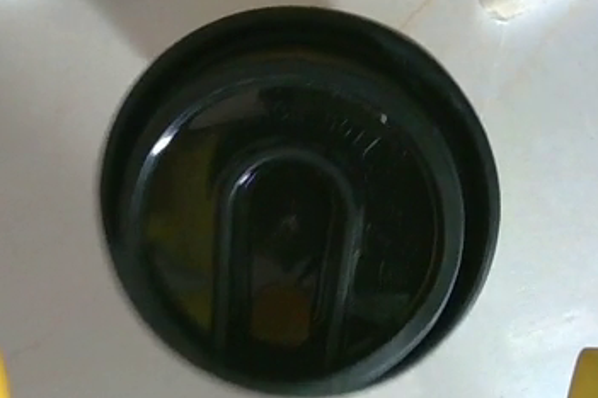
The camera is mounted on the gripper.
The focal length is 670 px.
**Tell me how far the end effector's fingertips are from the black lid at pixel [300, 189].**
I estimate 0.047 m.

